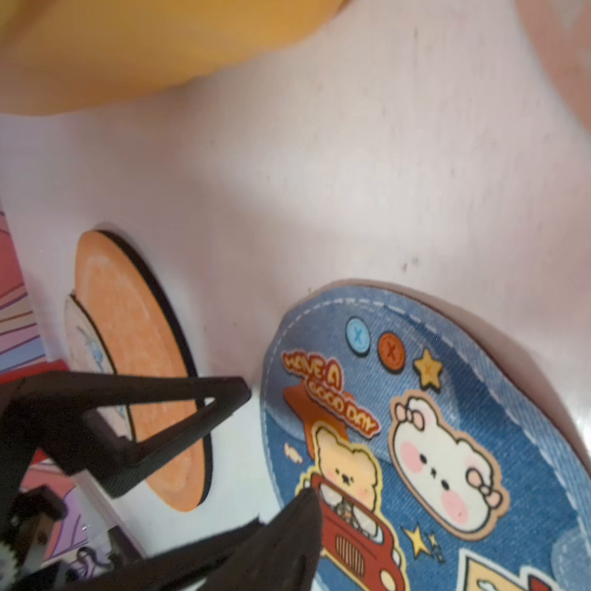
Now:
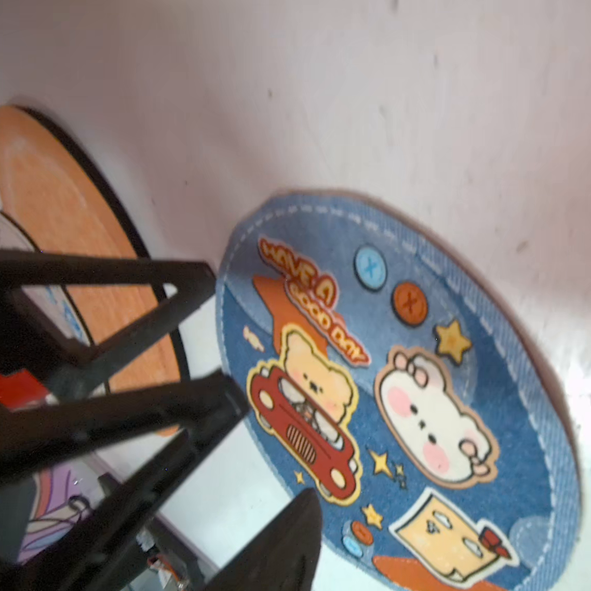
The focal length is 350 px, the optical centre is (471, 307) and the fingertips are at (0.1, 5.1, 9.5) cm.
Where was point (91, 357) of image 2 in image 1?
[139, 455]
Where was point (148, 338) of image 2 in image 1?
[187, 442]
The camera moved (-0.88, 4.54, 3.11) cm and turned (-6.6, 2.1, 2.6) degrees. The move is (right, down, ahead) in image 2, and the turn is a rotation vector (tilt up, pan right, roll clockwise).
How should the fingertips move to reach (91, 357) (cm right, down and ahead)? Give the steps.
In image 1: (139, 455)
Lens distortion: small, but non-square pixels can throw off triangulation
Depth ≈ 15.6 cm
Right of the camera = (x - centre x) · depth / focal length = (91 - 471) · 15.6 / 350 = -16.9 cm
Down from the camera = (y - centre y) · depth / focal length = (357 - 307) · 15.6 / 350 = 2.2 cm
From the fingertips = (right, down, depth) - fingertips = (-16.9, 2.2, 15.6) - (0.1, 5.1, 9.5) = (-17.0, -2.9, 6.1) cm
Between the fingers? no
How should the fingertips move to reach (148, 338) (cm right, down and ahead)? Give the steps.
In image 1: (187, 442)
Lens distortion: small, but non-square pixels can throw off triangulation
Depth ≈ 16.7 cm
Right of the camera = (x - centre x) · depth / focal length = (148 - 471) · 16.7 / 350 = -15.4 cm
Down from the camera = (y - centre y) · depth / focal length = (338 - 307) · 16.7 / 350 = 1.5 cm
From the fingertips = (right, down, depth) - fingertips = (-15.4, 1.5, 16.7) - (0.1, 5.1, 9.5) = (-15.5, -3.6, 7.2) cm
Between the fingers? no
